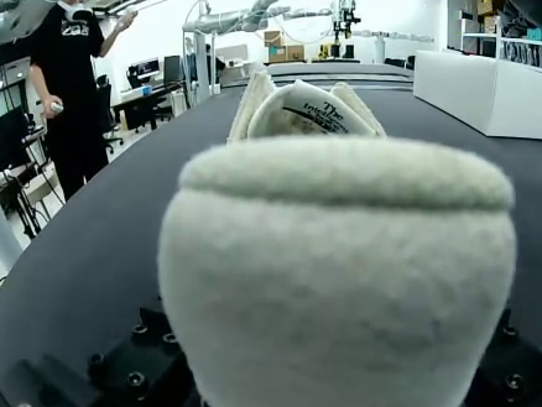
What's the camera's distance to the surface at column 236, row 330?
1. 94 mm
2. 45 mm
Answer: 2
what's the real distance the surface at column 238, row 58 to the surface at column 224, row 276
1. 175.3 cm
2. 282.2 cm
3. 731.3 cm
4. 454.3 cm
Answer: 4
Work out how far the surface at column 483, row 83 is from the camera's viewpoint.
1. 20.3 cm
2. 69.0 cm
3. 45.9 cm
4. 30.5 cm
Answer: 4
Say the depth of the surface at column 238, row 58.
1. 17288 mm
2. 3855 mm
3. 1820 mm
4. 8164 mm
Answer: 2
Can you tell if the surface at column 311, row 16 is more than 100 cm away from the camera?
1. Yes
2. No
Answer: 1
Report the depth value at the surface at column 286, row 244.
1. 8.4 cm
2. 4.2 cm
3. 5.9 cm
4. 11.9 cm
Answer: 2
